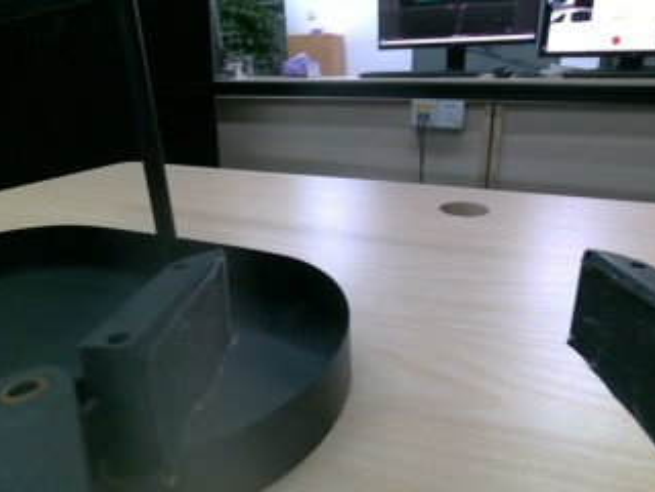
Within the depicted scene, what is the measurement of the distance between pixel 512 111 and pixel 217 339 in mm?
1415

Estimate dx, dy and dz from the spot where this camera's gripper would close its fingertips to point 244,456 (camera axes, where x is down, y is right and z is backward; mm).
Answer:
(61, -44, -34)

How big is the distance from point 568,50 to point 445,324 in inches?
62.03

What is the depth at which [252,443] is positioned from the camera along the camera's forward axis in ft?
0.477

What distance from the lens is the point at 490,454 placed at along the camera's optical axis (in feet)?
0.534

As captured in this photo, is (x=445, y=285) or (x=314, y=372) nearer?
(x=314, y=372)

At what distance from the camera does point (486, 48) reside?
64.95 inches

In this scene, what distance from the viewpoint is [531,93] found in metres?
1.191

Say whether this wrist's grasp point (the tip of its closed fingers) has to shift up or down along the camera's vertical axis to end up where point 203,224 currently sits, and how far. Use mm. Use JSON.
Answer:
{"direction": "up", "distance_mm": 27}

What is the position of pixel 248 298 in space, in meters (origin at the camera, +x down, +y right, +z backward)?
(0.032, -0.047, -0.276)

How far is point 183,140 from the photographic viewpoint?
4.931 ft

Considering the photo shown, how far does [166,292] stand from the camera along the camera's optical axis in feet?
0.250

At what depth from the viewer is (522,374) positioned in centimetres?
20.4

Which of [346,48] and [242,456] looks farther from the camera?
[346,48]

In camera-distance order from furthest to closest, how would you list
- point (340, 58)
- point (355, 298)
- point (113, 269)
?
point (340, 58)
point (113, 269)
point (355, 298)

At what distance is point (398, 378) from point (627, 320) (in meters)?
0.141

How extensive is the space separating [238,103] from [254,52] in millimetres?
641

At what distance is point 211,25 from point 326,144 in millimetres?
543

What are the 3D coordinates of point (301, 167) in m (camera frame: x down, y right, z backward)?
(-0.297, -0.093, -1.691)

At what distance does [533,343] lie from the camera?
0.225 m

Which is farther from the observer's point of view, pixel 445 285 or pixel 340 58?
pixel 340 58

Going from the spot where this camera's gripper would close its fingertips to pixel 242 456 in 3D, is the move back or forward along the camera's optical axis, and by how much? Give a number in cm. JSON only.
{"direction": "forward", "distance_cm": 3.3}

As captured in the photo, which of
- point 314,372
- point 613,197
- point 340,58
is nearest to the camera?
point 314,372

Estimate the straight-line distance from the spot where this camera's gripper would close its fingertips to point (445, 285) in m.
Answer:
0.191

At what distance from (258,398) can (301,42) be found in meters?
2.267

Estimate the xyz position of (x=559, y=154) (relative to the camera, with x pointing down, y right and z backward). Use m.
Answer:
(-0.274, 0.697, -1.281)

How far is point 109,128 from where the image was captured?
4.046 feet
